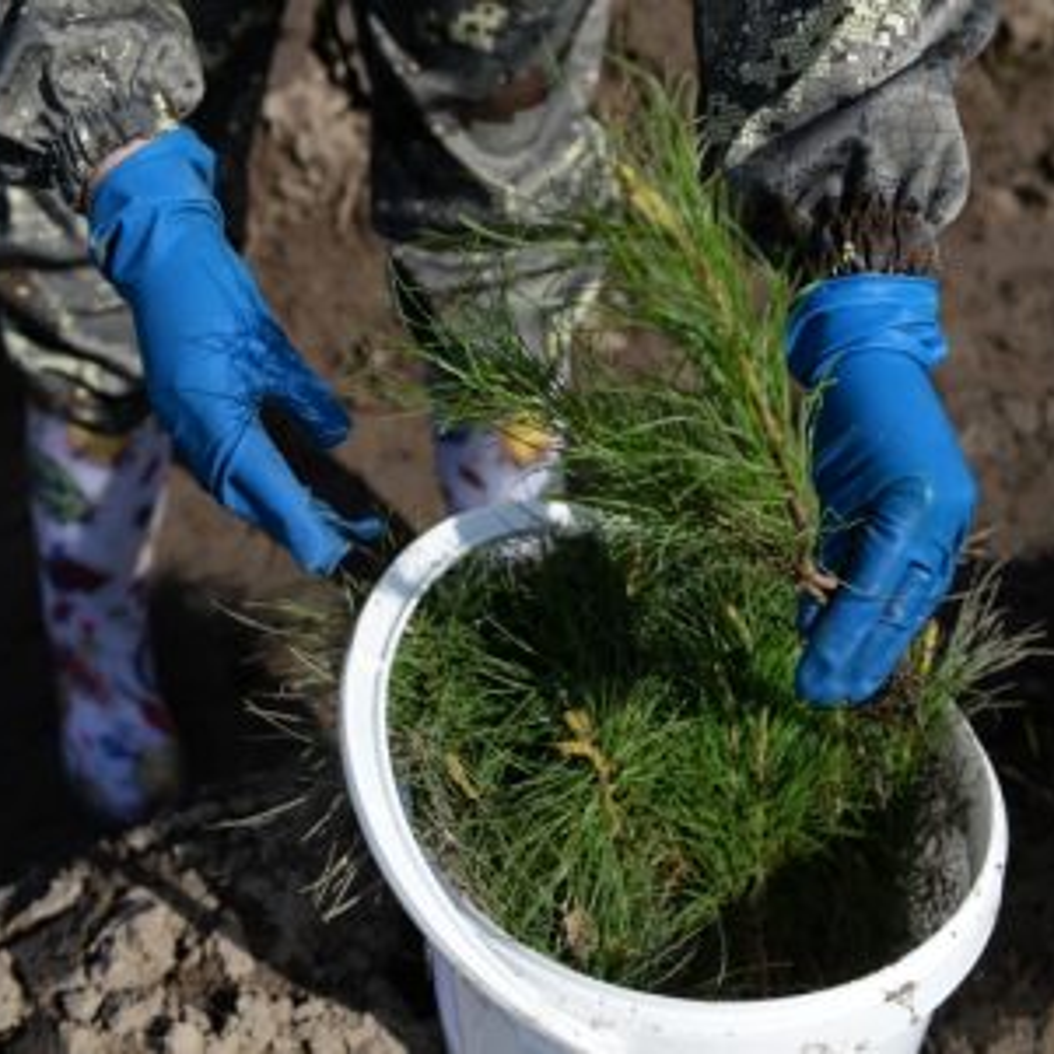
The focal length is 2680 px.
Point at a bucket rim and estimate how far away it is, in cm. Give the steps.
Location: (530, 964)
Endpoints: (341, 705), (936, 1006)
Size in pixels = √((936 - 341)² + (1006 - 705)²) = 667 px
Actual size ≈ 26.9 cm
Depth = focal length × actual size / size in pixels = 2680 × 26.9 / 667 = 108.1 cm
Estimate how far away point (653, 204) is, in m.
1.034
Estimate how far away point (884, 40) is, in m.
1.179
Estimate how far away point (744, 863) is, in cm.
120.4
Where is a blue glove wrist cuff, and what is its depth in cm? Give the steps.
Location: (863, 323)
Endpoints: (786, 344), (940, 306)
Size in pixels = √((940 - 786)² + (344 - 306)²) = 159 px
Actual size ≈ 6.9 cm
Depth = focal length × actual size / size in pixels = 2680 × 6.9 / 159 = 116.3 cm
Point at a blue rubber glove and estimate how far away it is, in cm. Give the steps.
Location: (215, 348)
Endpoints: (131, 155), (320, 572)
Size in pixels = √((320 - 131)² + (572 - 155)²) = 458 px
Actual size ≈ 20.8 cm
Depth = focal length × actual size / size in pixels = 2680 × 20.8 / 458 = 121.7 cm
